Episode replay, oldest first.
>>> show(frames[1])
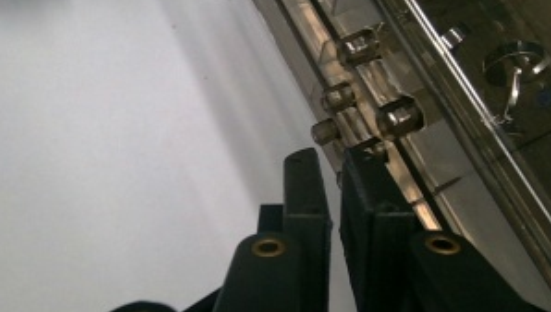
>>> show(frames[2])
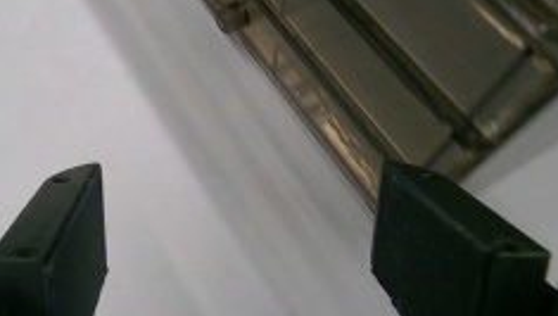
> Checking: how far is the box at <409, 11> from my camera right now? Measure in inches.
5.2
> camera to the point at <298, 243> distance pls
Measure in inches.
7.6
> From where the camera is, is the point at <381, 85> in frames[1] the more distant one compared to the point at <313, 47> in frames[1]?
no
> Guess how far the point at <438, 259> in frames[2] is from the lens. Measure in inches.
3.3
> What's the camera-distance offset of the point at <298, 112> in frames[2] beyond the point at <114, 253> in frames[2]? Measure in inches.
1.1
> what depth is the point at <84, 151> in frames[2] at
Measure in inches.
7.8
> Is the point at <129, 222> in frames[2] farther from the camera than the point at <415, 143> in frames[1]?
yes
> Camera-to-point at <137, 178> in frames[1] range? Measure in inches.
7.9
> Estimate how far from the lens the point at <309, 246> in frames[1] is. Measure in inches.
3.0
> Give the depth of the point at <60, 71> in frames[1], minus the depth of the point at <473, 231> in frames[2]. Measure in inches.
5.4
